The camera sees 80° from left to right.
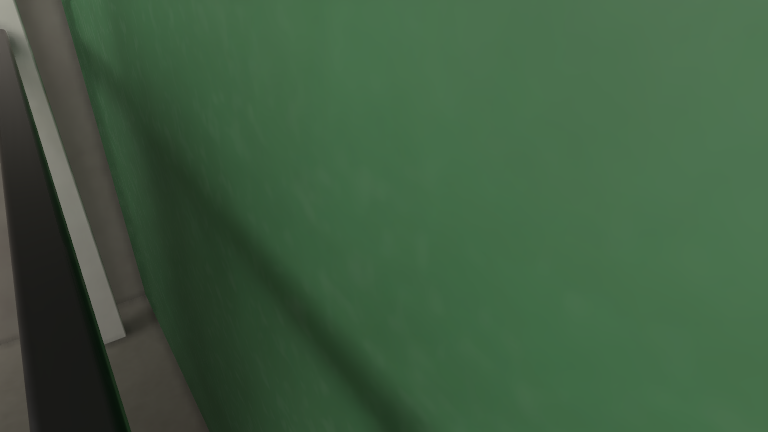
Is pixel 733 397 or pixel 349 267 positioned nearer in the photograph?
pixel 733 397

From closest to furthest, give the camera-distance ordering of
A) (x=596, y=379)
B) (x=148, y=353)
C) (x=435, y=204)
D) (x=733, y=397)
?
(x=733, y=397) → (x=596, y=379) → (x=435, y=204) → (x=148, y=353)

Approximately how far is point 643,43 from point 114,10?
1276 mm

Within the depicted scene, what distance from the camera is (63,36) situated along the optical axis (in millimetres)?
2082

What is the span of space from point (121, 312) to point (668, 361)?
307.0cm

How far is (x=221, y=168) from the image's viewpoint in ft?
2.504

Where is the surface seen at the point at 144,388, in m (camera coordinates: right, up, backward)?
(-1.193, -0.859, -2.277)

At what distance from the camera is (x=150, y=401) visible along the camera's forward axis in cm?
221.5

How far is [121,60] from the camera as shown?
1235mm

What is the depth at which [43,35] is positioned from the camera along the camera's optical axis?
2038mm

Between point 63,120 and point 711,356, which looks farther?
point 63,120

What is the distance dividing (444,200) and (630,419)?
174 mm

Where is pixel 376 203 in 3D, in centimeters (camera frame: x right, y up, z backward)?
(-0.7, 1.1, -40.7)

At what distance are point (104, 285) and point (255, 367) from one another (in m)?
1.815

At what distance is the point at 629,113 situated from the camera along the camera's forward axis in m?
0.211

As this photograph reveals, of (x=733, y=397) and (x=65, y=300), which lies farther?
(x=65, y=300)

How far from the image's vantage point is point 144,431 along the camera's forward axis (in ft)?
6.823

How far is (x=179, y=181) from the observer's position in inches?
42.04

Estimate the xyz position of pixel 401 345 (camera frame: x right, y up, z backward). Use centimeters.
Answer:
(1.7, -12.5, -44.3)

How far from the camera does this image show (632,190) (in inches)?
8.66

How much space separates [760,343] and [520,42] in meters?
0.179

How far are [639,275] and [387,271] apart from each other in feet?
0.765

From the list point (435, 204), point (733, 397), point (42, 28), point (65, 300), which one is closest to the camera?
point (733, 397)
